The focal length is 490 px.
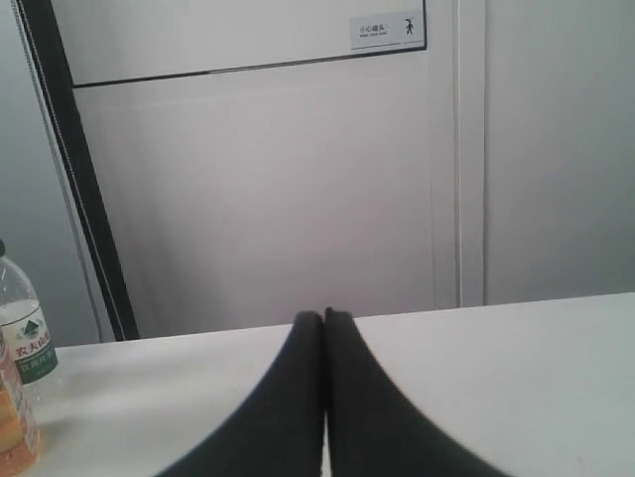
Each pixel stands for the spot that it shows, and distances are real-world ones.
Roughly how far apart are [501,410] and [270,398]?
0.550m

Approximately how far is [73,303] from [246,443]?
1125 mm

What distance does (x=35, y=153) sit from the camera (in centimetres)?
95.7

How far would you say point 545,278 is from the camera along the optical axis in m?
1.097

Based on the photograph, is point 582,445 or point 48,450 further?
point 48,450

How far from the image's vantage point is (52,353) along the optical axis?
668 millimetres

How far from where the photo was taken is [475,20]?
0.928 m

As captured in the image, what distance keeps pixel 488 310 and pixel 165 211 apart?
69.6cm

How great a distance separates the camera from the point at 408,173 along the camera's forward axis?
40.45 inches

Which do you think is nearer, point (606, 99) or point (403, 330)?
point (403, 330)

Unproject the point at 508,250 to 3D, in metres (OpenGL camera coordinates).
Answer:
(0.422, -0.075, -1.077)

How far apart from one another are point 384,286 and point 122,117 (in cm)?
67.2

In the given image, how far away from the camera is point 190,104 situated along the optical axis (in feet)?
3.280

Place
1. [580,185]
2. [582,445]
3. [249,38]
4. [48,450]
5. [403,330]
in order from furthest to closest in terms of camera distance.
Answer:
[580,185] > [249,38] > [403,330] > [48,450] > [582,445]

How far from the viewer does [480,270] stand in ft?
3.590

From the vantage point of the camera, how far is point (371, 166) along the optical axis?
3.365ft

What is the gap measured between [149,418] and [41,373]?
0.553ft

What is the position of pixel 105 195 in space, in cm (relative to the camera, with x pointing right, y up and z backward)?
(-45.8, 4.6, -106.9)

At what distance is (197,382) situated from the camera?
66.2 cm

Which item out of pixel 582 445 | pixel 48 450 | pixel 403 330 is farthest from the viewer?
pixel 403 330

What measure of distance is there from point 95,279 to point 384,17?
2.613 feet

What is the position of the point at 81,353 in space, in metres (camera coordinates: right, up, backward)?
(-0.363, -0.212, -0.765)

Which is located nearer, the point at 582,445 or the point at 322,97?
the point at 582,445
